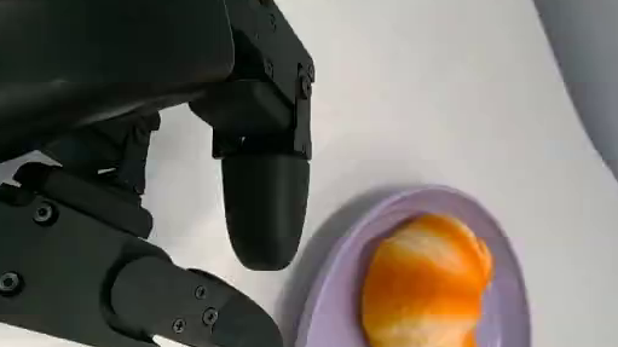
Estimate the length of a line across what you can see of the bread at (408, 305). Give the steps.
Actual span ≈ 6.0 cm
Opposite edges: (362, 297), (479, 318)
Span in the image = √((479 − 362)² + (318 − 297)²) = 119 px
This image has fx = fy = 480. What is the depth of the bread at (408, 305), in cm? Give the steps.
Distance from the camera = focal length × actual span / span in the image = 480 × 6.0 / 119 = 24.2 cm
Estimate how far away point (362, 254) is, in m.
0.27
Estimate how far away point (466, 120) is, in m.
0.34
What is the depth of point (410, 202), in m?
0.28
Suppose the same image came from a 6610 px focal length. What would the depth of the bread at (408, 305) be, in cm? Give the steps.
Distance from the camera = focal length × actual span / span in the image = 6610 × 6.0 / 119 = 333.3 cm
